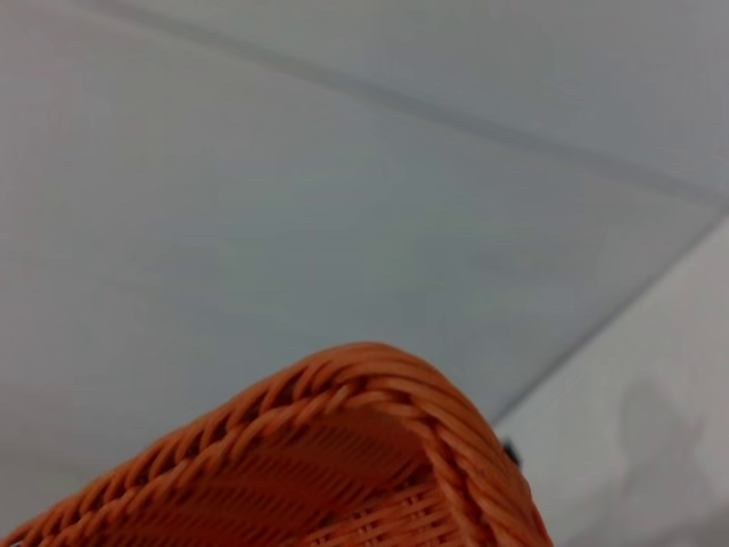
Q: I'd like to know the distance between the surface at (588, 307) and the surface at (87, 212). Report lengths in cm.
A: around 44.2 centimetres
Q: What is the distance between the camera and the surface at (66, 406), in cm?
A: around 87.1 centimetres
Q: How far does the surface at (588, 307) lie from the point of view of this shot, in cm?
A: around 61.7 centimetres
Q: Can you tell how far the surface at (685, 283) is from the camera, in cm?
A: around 55.8 centimetres
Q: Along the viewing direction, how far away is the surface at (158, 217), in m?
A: around 0.582 metres
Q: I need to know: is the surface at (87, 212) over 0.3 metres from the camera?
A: yes
